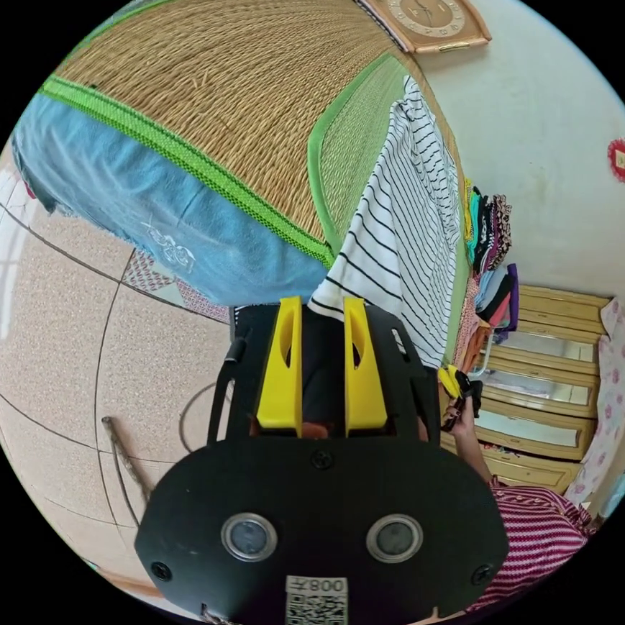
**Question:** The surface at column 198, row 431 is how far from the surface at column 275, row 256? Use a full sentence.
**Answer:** Measured point to point, the surface at column 275, row 256 and the surface at column 198, row 431 are 85.1 cm apart.

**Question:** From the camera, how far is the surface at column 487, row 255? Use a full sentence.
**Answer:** Seen from the camera, the surface at column 487, row 255 lies at a depth of 74.3 cm.

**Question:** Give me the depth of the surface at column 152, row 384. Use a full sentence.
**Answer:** The depth of the surface at column 152, row 384 is 54.1 cm.

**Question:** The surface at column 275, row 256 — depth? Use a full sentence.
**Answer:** The depth at the surface at column 275, row 256 is 17.7 cm.

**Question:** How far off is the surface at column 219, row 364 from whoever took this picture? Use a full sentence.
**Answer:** The depth at the surface at column 219, row 364 is 71.6 cm.

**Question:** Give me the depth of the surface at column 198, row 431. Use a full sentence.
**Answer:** The picture puts the surface at column 198, row 431 at a depth of 67.3 cm.

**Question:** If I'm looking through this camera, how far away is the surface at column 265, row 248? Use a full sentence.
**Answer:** The depth of the surface at column 265, row 248 is 16.9 cm.

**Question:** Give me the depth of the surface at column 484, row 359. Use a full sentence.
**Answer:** The distance from the camera to the surface at column 484, row 359 is 136.7 cm.

